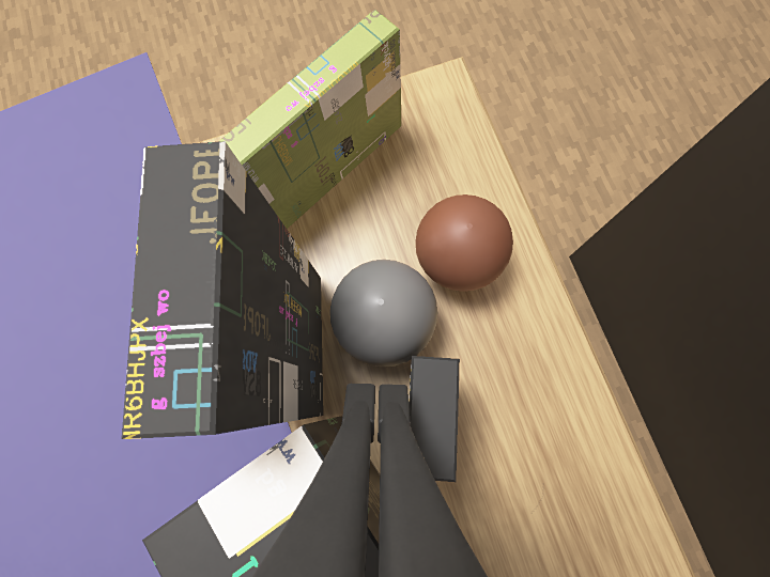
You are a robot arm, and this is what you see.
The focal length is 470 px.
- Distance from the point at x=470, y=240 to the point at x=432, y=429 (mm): 70
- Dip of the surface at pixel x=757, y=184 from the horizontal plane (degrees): 90
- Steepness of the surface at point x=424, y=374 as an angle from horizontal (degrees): 0
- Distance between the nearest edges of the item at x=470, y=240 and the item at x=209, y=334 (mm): 43
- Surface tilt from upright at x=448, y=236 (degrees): 65
